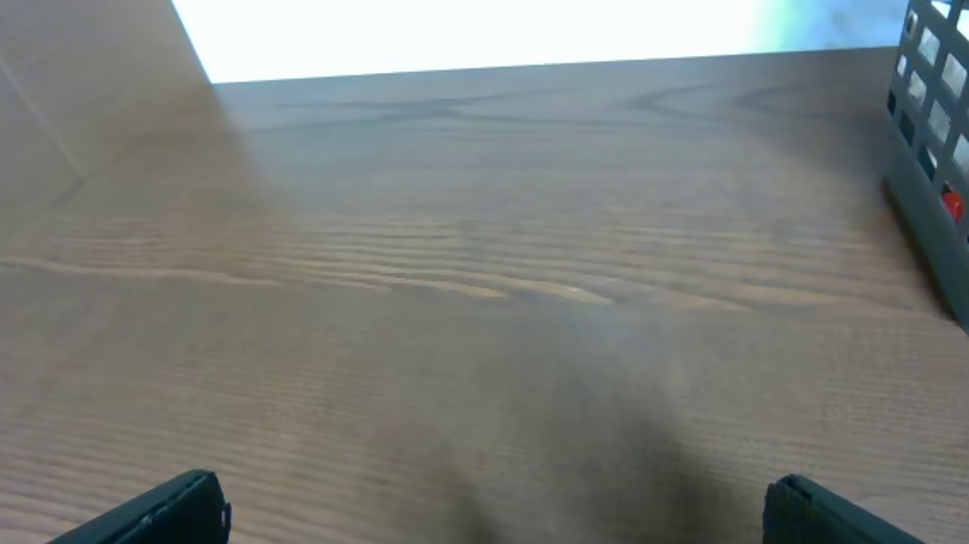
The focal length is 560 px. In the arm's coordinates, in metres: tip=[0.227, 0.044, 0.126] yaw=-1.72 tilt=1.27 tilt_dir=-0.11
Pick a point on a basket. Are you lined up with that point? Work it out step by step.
Basket: pixel (964, 154)
Going straight down, the gripper lands: below the image
Offset right in the image ≈ 0.212 m
Offset up in the image ≈ 0.187 m
Image right, in the arm's axes = (cos(yaw), sin(yaw)) = (cos(-1.72), sin(-1.72)) = (-0.149, -0.989)
Image up, in the arm's axes = (-sin(yaw), cos(yaw)) = (0.989, -0.149)
Move = offset right * image right + offset up * image up = 0.212 * (-0.149, -0.989) + 0.187 * (0.989, -0.149) = (0.153, -0.238) m
New position = tip + move = (0.227, 0.044) + (0.153, -0.238) = (0.380, -0.194) m
Distance to move = sqrt(0.153^2 + (-0.238)^2) = 0.283 m
Lined up (within 0.02 m)? 0.283 >= 0.02, so no
